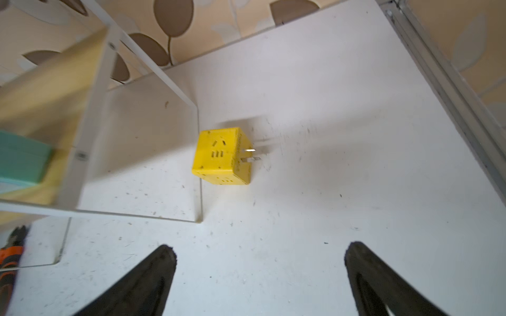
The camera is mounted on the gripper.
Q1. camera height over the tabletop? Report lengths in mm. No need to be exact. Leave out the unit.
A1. 236

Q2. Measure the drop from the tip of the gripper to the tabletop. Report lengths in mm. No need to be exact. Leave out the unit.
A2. 133

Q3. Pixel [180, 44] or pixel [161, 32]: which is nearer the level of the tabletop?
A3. pixel [180, 44]

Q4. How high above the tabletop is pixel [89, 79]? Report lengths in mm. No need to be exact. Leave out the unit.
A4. 163

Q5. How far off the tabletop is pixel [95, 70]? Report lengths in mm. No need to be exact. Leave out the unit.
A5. 163

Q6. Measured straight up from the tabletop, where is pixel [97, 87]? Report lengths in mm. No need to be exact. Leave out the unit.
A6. 158

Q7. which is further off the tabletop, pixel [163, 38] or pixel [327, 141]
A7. pixel [163, 38]

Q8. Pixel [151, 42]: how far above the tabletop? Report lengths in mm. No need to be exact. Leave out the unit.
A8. 48

